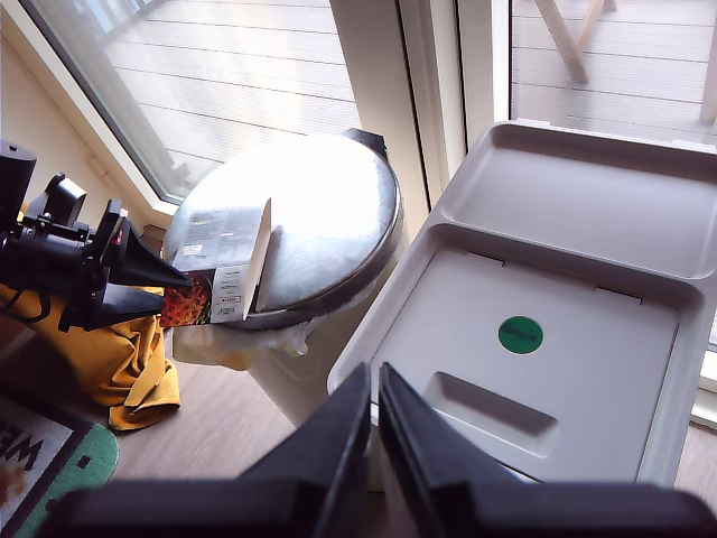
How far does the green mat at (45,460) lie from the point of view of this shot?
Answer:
1129mm
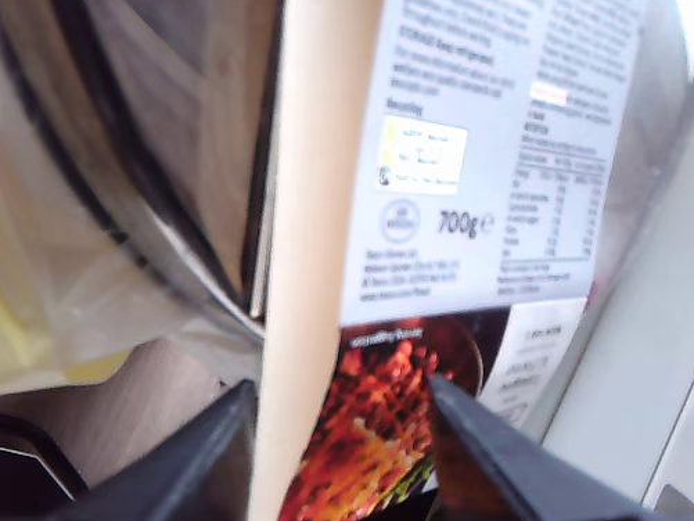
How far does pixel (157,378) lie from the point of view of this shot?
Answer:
890mm
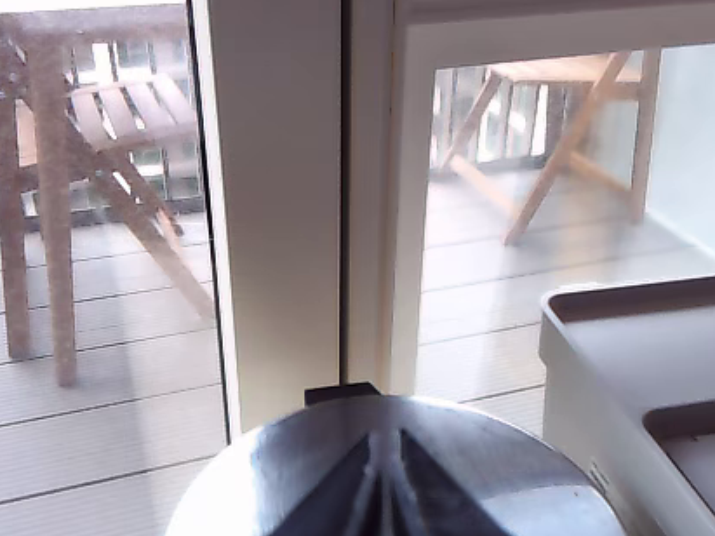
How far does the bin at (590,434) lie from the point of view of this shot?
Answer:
604mm
